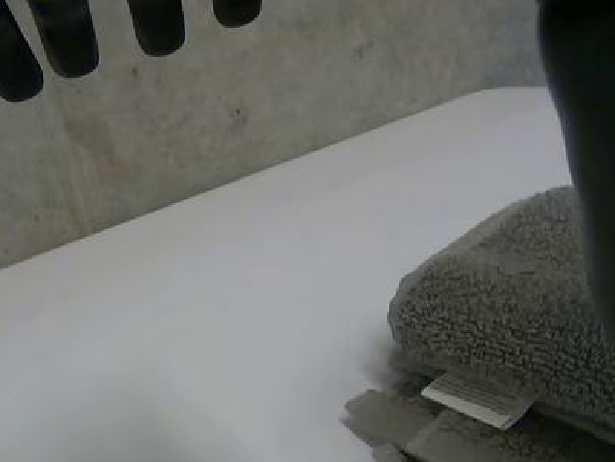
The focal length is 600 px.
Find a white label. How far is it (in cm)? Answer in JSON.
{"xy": [479, 400], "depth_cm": 24.9}
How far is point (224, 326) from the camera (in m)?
0.408
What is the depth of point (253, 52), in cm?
71.1
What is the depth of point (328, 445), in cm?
28.2
